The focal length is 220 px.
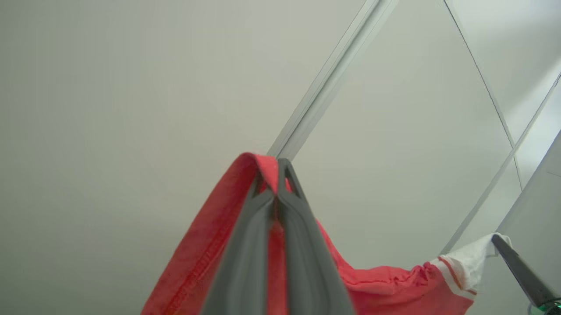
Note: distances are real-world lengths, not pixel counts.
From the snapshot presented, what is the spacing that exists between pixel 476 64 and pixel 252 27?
0.74 m

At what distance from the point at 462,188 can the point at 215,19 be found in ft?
3.46

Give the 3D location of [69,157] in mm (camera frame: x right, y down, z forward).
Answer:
(-343, 10, 341)

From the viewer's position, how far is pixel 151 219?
423 mm

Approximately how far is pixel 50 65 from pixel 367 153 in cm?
67.1

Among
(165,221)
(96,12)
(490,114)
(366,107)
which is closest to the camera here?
(96,12)

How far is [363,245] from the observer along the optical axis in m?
0.71

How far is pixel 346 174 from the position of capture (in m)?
0.59

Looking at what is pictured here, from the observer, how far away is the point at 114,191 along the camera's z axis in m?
0.38

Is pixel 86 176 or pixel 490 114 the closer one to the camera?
pixel 86 176

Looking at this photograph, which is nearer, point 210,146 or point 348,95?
point 210,146

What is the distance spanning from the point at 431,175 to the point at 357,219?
0.33 m

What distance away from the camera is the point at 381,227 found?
2.377ft

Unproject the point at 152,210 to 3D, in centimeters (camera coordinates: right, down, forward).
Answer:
(-24.9, 11.6, 41.8)

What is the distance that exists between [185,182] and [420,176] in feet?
2.38

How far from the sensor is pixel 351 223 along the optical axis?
65.9 cm

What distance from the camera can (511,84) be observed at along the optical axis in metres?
0.78

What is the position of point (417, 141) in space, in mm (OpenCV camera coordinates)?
(431, -30, 667)

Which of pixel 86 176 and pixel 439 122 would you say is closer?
pixel 86 176

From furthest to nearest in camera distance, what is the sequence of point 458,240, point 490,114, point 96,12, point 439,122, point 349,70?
point 458,240, point 490,114, point 439,122, point 349,70, point 96,12

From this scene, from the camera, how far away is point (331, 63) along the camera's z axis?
0.48m

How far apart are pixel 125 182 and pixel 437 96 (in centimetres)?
83.3

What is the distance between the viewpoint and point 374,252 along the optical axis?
751mm
